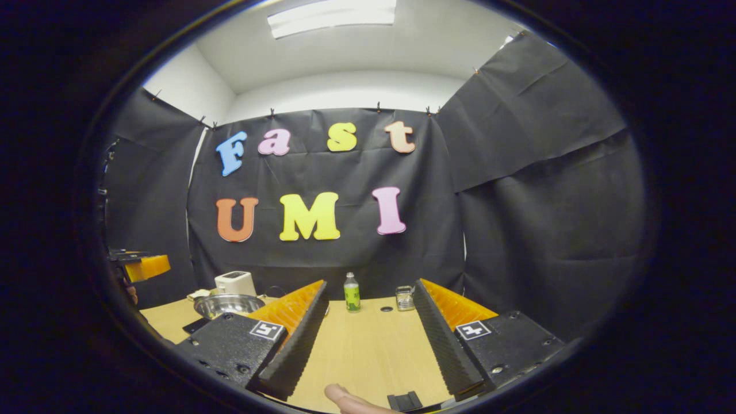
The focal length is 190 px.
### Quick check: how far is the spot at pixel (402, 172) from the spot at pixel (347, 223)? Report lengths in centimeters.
around 50.8 cm

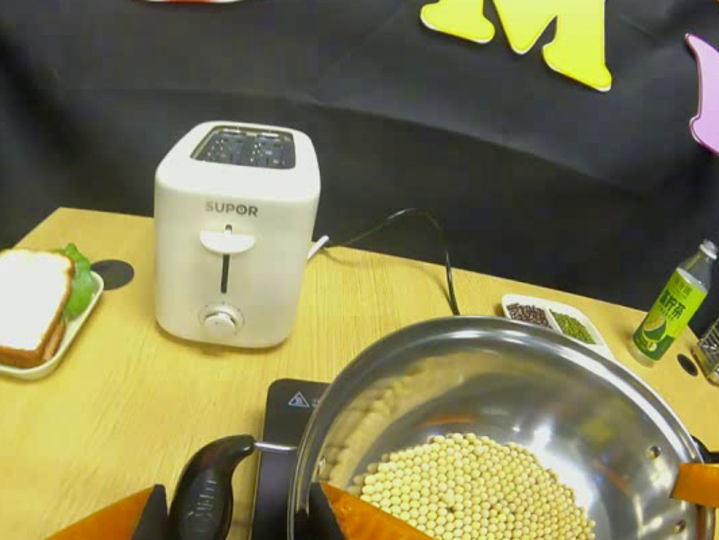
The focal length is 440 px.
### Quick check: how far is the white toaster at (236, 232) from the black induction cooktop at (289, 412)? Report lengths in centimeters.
around 13.8 cm

